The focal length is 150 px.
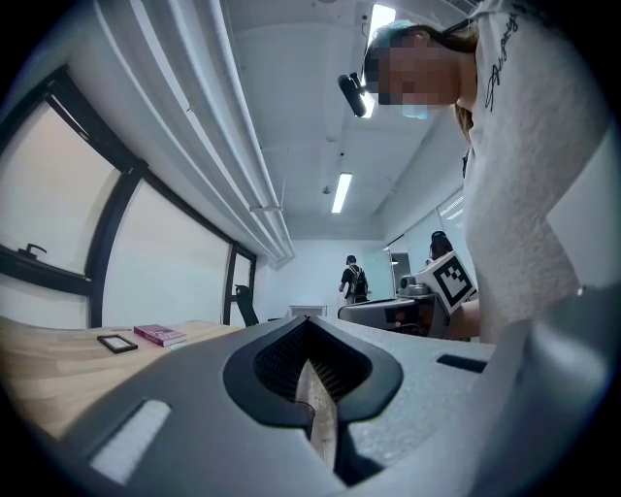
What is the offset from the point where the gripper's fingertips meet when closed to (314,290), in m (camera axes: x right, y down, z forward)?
(0.167, 1.168, 3.587)

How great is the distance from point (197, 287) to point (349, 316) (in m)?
1.819

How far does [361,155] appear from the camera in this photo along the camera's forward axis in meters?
2.399

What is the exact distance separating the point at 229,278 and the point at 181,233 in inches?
39.92

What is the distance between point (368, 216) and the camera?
445.5 cm

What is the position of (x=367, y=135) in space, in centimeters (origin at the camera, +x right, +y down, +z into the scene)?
(97.7, -179.7, 199.0)

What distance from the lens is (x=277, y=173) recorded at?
2.716m

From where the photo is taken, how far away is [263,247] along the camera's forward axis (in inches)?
106.57

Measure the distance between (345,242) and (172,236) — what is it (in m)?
3.893

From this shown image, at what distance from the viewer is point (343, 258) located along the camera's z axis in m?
3.984

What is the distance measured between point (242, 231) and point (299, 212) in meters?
2.423

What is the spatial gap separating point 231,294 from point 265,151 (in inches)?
92.81

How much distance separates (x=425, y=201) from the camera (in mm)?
2348

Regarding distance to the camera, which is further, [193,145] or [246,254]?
[246,254]

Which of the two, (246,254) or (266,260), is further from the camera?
(266,260)

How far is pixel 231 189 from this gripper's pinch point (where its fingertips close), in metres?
1.635

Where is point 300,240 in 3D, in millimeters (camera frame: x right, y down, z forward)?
(-227, -109, 4205)

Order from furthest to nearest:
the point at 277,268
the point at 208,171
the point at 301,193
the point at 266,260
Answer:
the point at 277,268, the point at 301,193, the point at 266,260, the point at 208,171

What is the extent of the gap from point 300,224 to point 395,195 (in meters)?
2.773

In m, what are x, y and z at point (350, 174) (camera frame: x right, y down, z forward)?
(0.684, -1.122, 2.165)

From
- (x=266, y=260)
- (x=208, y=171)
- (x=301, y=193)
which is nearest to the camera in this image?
(x=208, y=171)

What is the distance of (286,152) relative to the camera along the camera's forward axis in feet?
7.493

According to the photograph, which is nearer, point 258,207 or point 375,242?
point 258,207

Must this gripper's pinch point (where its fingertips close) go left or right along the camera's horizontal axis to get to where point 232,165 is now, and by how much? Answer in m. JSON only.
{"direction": "left", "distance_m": 0.632}

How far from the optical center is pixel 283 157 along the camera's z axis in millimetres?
2386

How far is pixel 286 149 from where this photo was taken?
2079 millimetres

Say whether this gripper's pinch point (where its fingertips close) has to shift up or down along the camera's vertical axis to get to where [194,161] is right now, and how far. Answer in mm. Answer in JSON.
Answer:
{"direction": "up", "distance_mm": 723}
